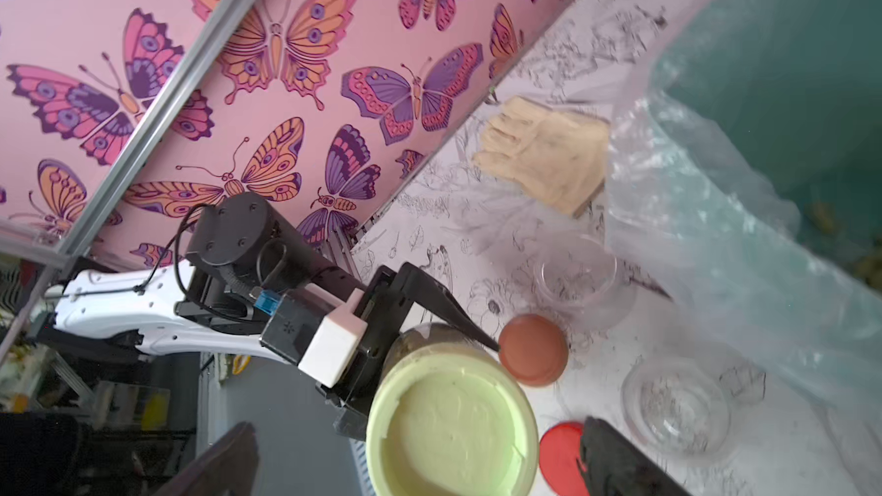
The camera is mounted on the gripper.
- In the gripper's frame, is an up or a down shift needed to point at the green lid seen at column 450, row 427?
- down
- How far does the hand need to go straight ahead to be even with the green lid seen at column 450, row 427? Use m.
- approx. 0.045 metres
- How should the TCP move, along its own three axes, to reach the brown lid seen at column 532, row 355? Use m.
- right 0.139 metres, down 0.200 metres, forward 0.252 metres
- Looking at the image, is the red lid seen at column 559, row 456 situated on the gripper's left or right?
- right
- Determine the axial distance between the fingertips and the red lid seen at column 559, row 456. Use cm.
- approx. 15.9 centimetres
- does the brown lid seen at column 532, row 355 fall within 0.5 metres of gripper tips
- yes
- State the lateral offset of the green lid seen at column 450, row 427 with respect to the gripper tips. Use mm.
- right 15 millimetres
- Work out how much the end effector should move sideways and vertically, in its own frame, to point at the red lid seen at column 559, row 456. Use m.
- right 0.145 metres, down 0.242 metres
